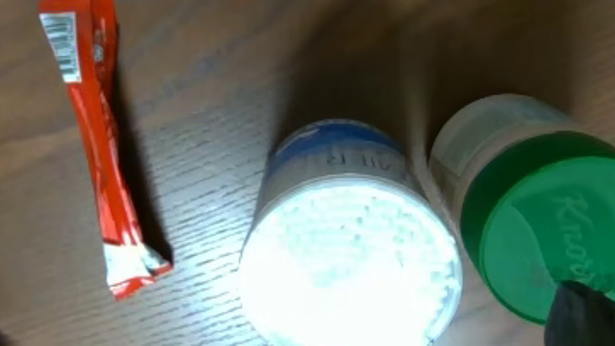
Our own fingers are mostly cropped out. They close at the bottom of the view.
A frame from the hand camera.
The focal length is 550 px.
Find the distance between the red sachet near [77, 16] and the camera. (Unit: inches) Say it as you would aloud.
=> ten inches
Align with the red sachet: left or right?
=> left
